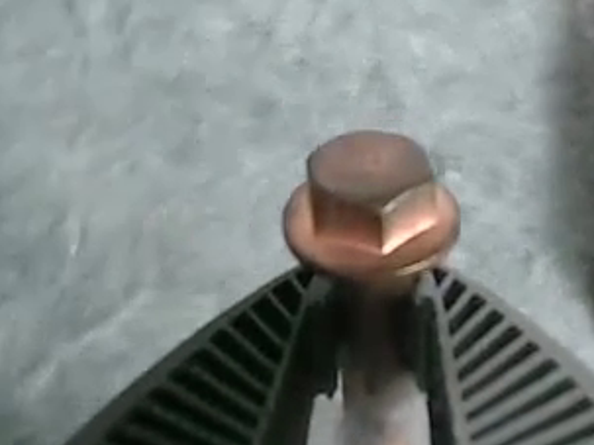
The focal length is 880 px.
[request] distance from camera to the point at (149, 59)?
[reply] around 8.9 inches
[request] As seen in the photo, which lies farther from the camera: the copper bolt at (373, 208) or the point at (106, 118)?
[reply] the point at (106, 118)
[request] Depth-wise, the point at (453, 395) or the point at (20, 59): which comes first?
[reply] the point at (453, 395)
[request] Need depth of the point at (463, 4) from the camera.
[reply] around 10.9 inches
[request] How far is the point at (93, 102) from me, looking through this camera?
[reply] around 8.5 inches
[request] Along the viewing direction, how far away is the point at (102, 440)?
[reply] around 3.8 inches
